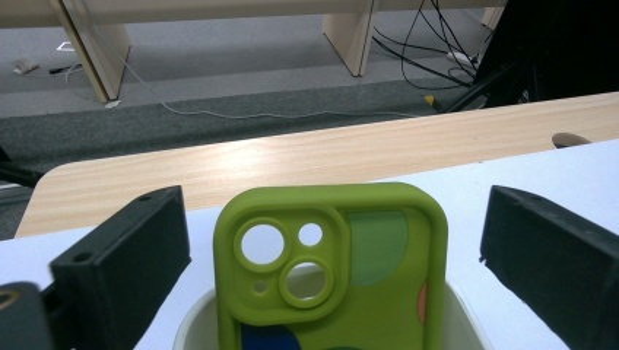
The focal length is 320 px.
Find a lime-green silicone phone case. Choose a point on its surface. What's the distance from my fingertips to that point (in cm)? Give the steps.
Where the fingertips would meet: at (336, 196), depth ≈ 11.4 cm
Lime-green silicone phone case: at (342, 290), depth ≈ 10.1 cm
Ahead = object depth − fingertip depth = 10.1 − 11.4 = -1.3 cm
Right of the fingertips ≈ 0.1 cm
Down from the fingertips ≈ 3.0 cm
Straight-line distance = √(ahead² + right² + down²) = √((-1.3)² + 0.1² + 3.0²) = 3.3 cm
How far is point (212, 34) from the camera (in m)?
1.892
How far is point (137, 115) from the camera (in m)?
1.345
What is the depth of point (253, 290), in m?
0.099
